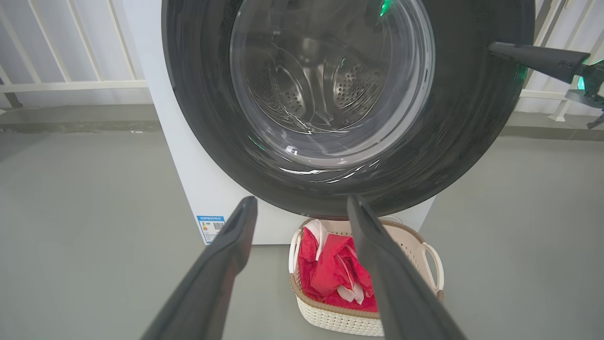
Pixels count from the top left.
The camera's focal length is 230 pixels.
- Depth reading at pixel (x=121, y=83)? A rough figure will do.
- 1055 millimetres.
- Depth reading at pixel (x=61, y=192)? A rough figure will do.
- 702 millimetres.
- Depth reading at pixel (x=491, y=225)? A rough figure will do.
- 791 millimetres.
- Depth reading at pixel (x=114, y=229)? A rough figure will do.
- 616 millimetres.
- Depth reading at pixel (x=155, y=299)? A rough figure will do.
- 483 millimetres.
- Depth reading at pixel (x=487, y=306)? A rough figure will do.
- 553 millimetres.
